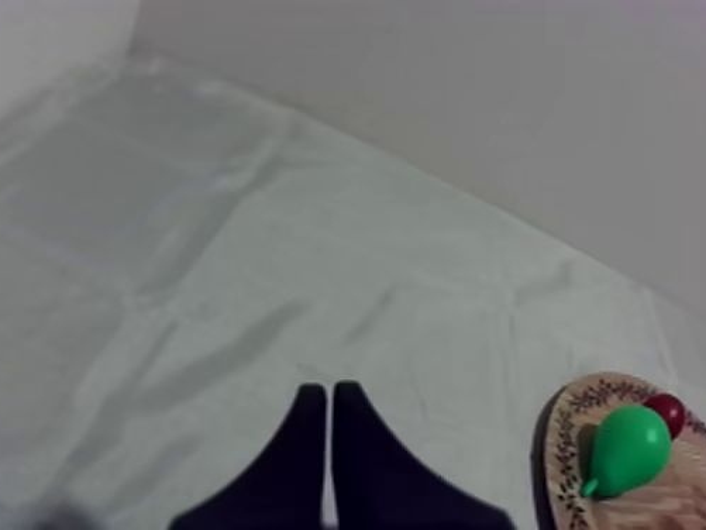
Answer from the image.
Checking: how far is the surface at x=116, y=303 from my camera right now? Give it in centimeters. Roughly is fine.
35 cm
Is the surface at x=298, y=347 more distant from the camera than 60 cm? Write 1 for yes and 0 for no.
0
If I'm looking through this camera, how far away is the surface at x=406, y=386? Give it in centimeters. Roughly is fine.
39 cm
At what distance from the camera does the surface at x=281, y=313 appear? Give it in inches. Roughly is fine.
16 in
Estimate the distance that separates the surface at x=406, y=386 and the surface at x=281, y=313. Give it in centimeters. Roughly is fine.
11 cm
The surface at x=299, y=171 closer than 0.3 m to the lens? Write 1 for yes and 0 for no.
0
